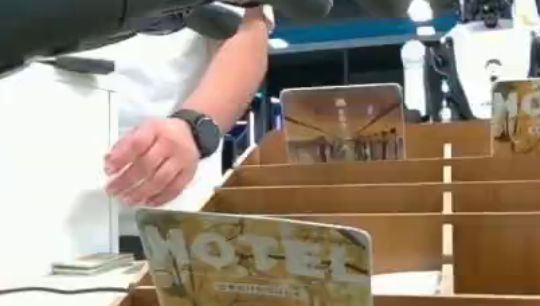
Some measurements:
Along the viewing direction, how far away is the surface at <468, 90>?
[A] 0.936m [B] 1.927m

B

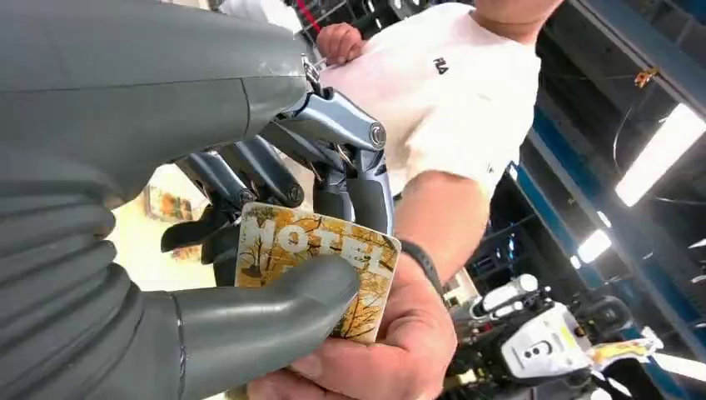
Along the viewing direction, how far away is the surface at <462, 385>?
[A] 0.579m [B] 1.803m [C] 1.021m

B

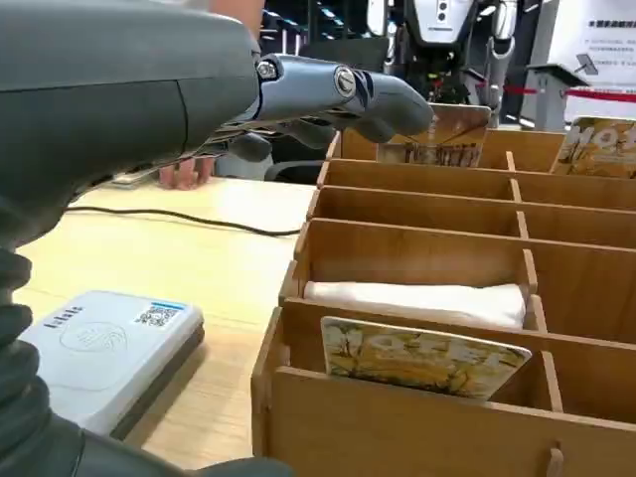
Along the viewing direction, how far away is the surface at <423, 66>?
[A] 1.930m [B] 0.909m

A

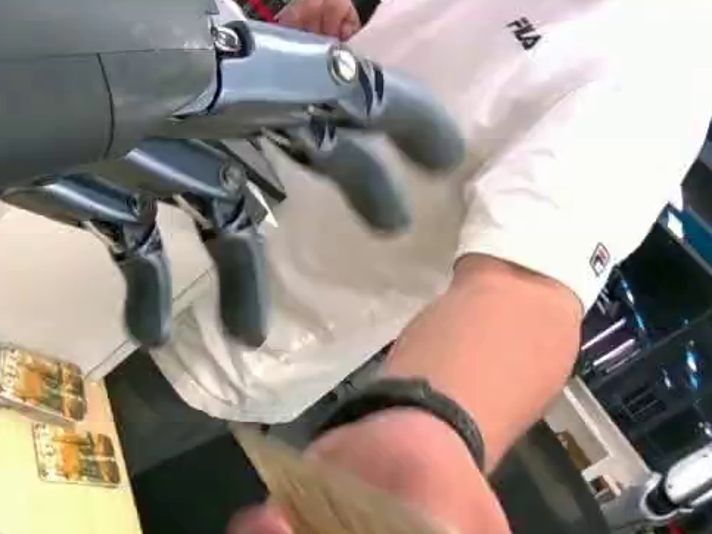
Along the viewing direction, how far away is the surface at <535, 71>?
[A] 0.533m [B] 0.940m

A

